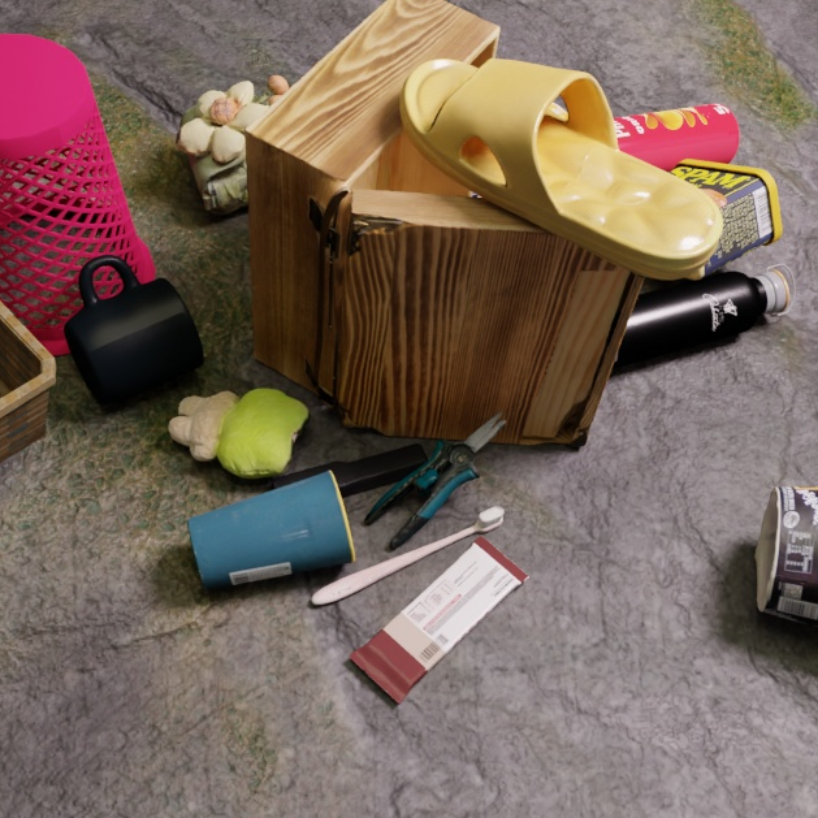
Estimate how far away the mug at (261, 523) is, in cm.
95.7
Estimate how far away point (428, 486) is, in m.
1.002
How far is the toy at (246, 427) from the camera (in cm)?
102.5
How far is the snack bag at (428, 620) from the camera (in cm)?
96.4
